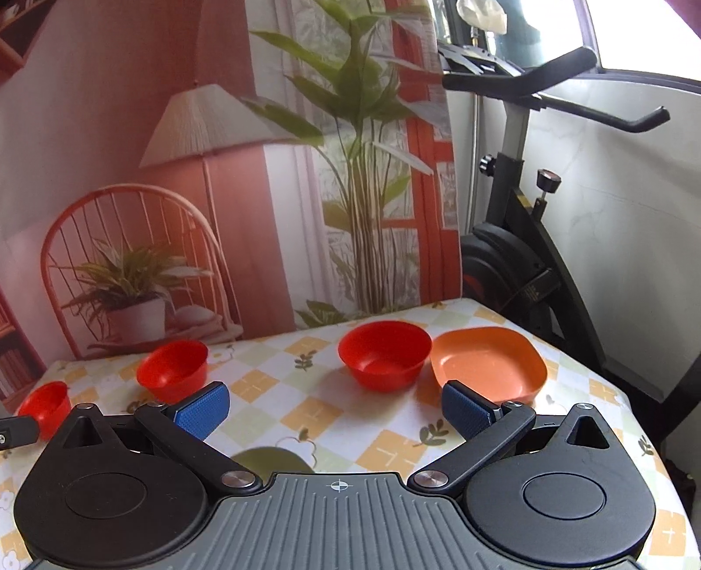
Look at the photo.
From where the picture was taken, the point at <485, 380> is about 389 mm away.
The point at <565, 114> is at a depth of 624 mm.
Checking the point at <228, 319> against the point at <220, 193>, the one with less depth is the point at <220, 193>.
As far as I can tell, the point at <588, 334> is 514 mm from the camera.
The point at <395, 411> sits 373 mm from the camera.
The point at <220, 193> and the point at <337, 286> sit about 307 mm from each other.
In this image, the depth of the point at <337, 286> is roughly 696 mm.
